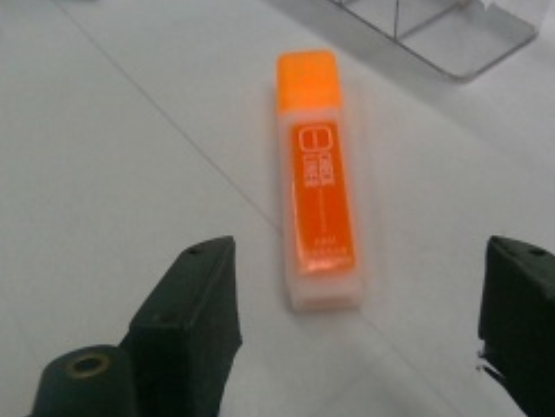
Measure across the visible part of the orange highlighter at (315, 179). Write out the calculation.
True size: about 2.4 cm
Edges: (283, 181), (348, 178)
Size in pixels = sqrt((348 - 283)^2 + (181 - 178)^2) = 65 px
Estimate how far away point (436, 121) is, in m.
0.21
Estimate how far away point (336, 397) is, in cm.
15.1
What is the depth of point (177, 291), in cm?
7.8
